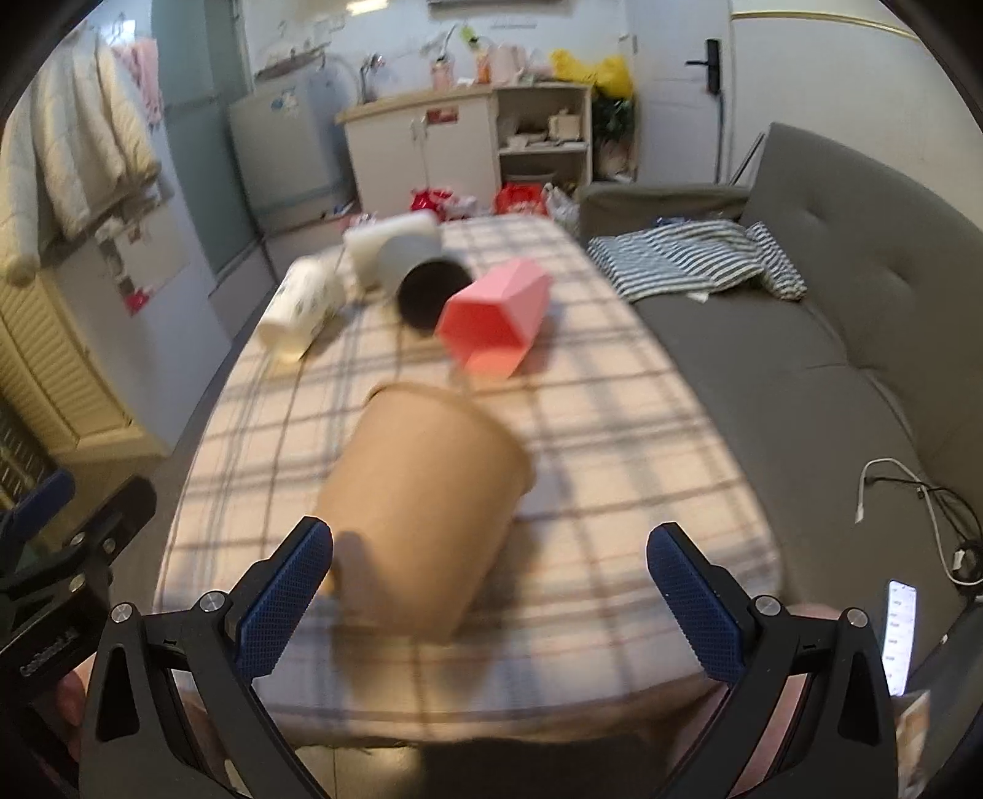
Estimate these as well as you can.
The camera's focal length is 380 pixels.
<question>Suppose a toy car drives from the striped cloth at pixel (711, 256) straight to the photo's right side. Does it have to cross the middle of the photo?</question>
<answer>no</answer>
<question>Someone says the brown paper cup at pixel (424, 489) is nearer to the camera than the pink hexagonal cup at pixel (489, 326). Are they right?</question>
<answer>yes</answer>
